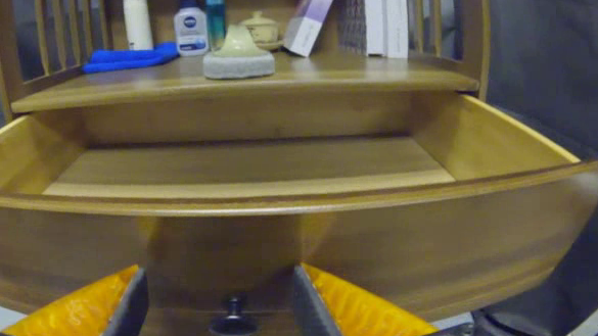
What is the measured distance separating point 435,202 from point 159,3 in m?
0.624

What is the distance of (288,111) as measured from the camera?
17.13 inches

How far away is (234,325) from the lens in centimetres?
14.1

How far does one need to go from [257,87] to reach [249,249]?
201 millimetres

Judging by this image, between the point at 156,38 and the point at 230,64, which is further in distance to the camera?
the point at 156,38

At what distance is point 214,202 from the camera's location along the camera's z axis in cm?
12.6

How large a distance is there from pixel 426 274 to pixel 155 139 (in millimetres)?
398

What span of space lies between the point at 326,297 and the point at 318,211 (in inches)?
1.57

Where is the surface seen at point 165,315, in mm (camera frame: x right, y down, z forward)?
(-66, 93, 150)

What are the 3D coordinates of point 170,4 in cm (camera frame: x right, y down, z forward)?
(-23.0, -36.1, 52.2)

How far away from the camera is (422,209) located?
138mm

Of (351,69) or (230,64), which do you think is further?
(351,69)

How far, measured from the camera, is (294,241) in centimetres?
13.4

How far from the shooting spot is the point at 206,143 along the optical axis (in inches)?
17.14

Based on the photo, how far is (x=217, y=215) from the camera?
4.82 inches

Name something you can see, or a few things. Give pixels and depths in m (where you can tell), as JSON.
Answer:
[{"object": "countertop", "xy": [367, 71]}, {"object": "small lidded pot", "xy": [260, 28], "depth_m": 0.511}, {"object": "upright white pump bottle", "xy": [137, 11], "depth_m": 0.454}, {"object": "small dark knob", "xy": [234, 321], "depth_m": 0.141}, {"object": "small white-and-blue bottle", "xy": [191, 25], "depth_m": 0.521}, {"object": "blue cloth", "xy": [128, 59], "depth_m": 0.437}]

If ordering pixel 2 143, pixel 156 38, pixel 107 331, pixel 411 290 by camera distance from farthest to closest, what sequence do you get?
pixel 156 38
pixel 2 143
pixel 411 290
pixel 107 331

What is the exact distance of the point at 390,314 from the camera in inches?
4.10
